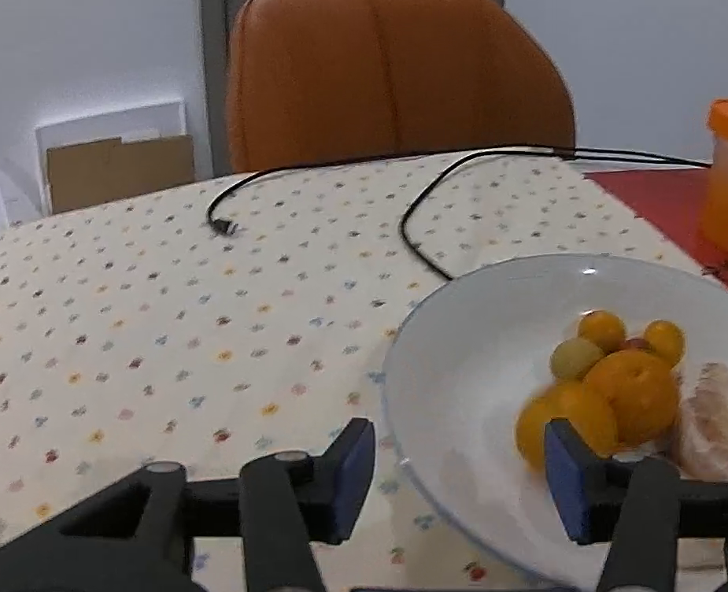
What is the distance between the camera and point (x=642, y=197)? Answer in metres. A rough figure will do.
Around 0.47 metres.
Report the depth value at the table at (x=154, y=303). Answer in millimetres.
349 millimetres.
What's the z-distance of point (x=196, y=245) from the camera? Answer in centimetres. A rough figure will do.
It's 42 centimetres away.
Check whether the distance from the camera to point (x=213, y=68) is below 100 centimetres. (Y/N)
N
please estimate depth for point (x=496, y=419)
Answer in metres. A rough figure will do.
0.25 metres from the camera.
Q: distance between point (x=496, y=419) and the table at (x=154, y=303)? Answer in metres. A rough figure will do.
Around 0.22 metres.
